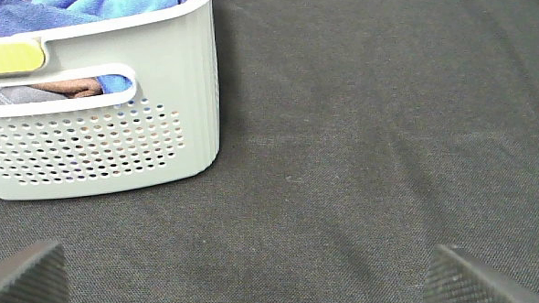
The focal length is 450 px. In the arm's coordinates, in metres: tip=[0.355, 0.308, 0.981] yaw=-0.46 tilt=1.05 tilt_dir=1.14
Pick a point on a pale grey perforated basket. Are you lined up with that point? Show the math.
Pale grey perforated basket: pixel (98, 141)
Spot straight below the gripper: below the image
Error right in the image: about -0.130 m
Error up in the image: about 0.195 m
Image right, in the arm's axes = (cos(yaw), sin(yaw)) = (cos(-0.46), sin(-0.46)) = (0.896, -0.444)
Image up, in the arm's axes = (-sin(yaw), cos(yaw)) = (0.444, 0.896)
Move = error right * image right + error up * image up = -0.130 * (0.896, -0.444) + 0.195 * (0.444, 0.896) = (-0.030, 0.232) m
New position = tip + move = (0.355, 0.308) + (-0.030, 0.232) = (0.325, 0.540) m
Length of the move = sqrt((-0.030)^2 + 0.232^2) = 0.234 m
Lined up (within 0.02 m)? 0.234 >= 0.02, so no
